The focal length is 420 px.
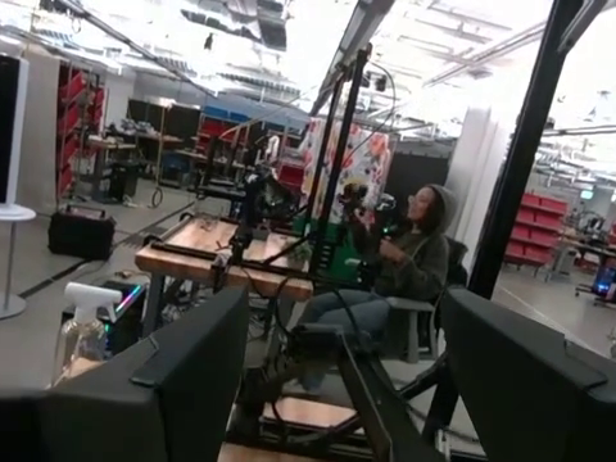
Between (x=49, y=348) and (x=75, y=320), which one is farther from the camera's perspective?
(x=49, y=348)

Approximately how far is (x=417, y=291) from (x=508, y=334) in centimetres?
239.3

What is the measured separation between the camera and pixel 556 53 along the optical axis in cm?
67.2

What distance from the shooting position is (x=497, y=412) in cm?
7.8

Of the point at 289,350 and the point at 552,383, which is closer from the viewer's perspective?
the point at 552,383

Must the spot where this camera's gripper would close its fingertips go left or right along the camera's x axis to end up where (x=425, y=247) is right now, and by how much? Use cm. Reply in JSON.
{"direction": "right", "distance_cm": 66.3}

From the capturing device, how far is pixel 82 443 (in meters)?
0.041

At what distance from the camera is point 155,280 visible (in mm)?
1883

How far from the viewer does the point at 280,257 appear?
2.139 meters

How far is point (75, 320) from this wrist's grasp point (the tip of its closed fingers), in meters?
0.720

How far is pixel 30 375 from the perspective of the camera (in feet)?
7.380

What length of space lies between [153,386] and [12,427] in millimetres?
24

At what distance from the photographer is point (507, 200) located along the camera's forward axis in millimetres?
721

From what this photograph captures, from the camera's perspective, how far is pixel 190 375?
0.222ft

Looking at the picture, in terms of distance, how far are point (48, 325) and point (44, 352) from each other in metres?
0.341

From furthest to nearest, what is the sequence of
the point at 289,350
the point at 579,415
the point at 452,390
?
the point at 452,390 > the point at 289,350 > the point at 579,415

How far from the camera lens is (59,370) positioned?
0.709 m

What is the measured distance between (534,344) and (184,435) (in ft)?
0.199

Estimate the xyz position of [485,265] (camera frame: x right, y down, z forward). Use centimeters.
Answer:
(32.1, 6.2, 74.7)

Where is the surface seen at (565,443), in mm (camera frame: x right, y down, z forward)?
(38, 32, 61)

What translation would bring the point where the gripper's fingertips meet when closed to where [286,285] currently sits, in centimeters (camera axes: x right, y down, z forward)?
(-10.6, 22.5, 175.8)

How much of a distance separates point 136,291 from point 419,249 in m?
1.567

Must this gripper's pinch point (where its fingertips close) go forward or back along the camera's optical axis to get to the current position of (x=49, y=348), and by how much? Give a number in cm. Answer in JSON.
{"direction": "forward", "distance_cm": 241.1}

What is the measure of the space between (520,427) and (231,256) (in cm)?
204.3

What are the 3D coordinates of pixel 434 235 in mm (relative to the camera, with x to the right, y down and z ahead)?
(723, 26, 2372)

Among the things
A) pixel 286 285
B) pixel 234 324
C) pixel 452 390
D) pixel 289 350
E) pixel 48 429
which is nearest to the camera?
pixel 48 429

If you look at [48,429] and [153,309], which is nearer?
[48,429]
